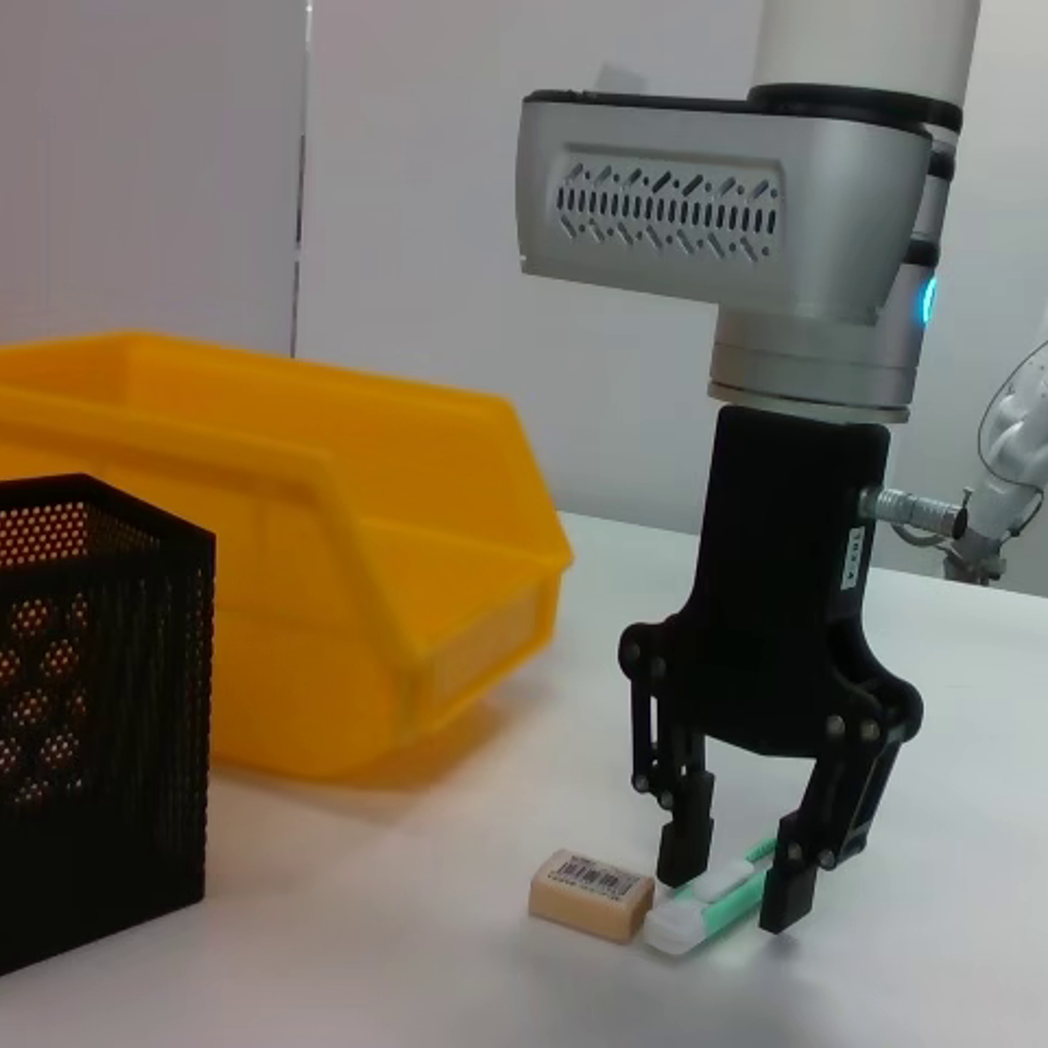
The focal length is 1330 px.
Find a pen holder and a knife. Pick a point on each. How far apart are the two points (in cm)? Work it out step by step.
Pen holder: at (62, 732), depth ≈ 33.3 cm
Knife: at (710, 904), depth ≈ 38.7 cm
Difference across the image ≈ 17.5 cm
Depth difference = 38.7 - 33.3 = 5.4 cm
Straight-line distance = sqrt(difference across the image^2 + depth difference^2) = sqrt(17.5^2 + 5.4^2) = 18.3 cm
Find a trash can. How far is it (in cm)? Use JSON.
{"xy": [271, 549], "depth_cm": 42.7}
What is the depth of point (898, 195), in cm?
28.5
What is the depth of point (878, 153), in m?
0.279
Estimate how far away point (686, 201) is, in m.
0.291
